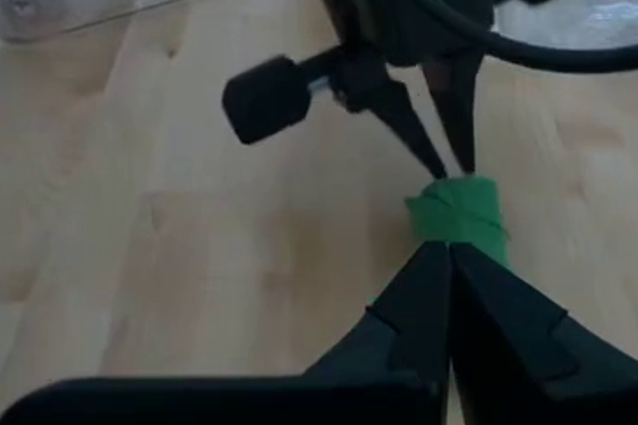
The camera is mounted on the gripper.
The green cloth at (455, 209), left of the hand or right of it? right
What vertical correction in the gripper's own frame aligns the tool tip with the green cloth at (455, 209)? 58 millimetres down
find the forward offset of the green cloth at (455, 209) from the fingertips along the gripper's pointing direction 152 millimetres
